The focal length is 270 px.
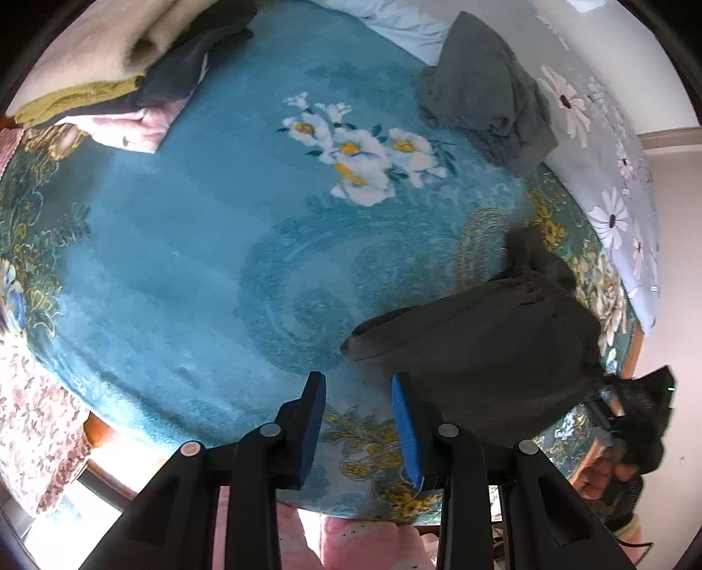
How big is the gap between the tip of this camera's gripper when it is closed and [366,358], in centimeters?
7.9

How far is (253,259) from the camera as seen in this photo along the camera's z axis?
18.4 cm

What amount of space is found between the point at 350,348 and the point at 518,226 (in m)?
0.252

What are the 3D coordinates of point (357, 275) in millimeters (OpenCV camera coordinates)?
(4, -20, 209)

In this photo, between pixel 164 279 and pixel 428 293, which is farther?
pixel 428 293

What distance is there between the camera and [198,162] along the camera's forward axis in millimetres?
163

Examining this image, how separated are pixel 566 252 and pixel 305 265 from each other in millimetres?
405

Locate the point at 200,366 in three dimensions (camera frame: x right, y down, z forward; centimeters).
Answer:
(-11.5, 5.0, 17.7)

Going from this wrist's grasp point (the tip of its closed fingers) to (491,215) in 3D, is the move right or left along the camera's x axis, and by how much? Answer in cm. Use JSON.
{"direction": "right", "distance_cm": 15.4}

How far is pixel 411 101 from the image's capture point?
0.213 m

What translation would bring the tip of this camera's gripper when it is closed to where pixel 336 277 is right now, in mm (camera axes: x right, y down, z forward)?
(-11, -52, 73)

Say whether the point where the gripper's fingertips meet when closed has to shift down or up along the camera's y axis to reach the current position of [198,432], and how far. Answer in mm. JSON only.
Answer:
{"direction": "down", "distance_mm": 74}

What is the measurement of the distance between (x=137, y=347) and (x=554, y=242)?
509mm

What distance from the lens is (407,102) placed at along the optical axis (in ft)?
0.695

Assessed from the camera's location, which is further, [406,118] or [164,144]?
[406,118]

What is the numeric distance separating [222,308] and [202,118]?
0.160 m

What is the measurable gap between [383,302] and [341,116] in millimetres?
167

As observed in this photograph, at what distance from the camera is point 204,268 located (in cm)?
17.3

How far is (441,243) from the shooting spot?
9.35 inches

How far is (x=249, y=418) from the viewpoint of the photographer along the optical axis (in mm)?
189

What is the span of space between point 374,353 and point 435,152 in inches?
7.86

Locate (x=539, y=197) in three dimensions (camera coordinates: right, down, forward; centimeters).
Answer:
(26.6, -14.7, 29.3)

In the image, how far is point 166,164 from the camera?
0.155m

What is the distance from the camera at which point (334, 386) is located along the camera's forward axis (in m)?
0.209
